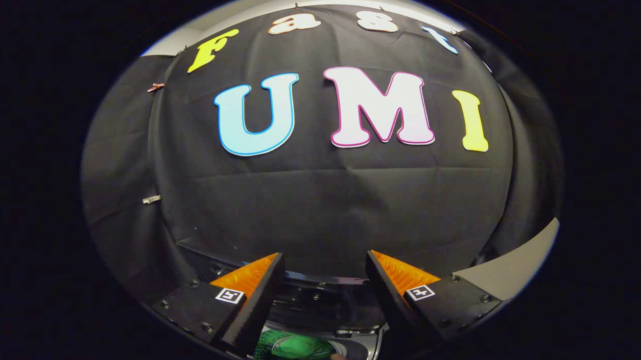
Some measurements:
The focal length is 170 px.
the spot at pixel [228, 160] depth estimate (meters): 0.522
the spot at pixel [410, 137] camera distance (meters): 0.468
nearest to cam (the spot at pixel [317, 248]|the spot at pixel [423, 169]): spot at pixel [423, 169]
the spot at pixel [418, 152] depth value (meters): 0.474
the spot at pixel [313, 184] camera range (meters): 0.519
